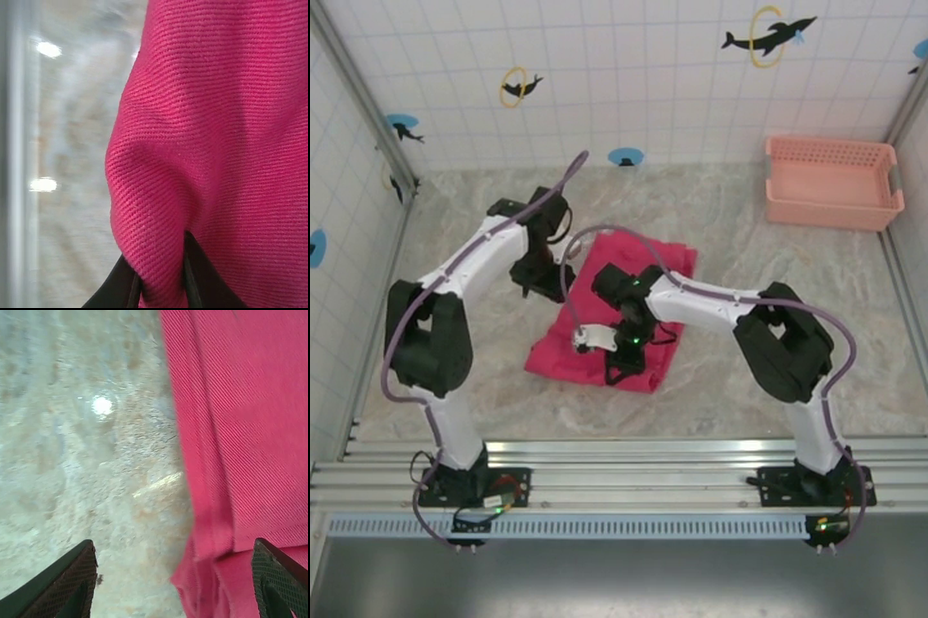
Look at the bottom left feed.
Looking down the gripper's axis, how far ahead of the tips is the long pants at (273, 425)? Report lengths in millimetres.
Around 78 mm forward.
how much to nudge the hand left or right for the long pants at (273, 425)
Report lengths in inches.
Something like 2.4 in to the right.
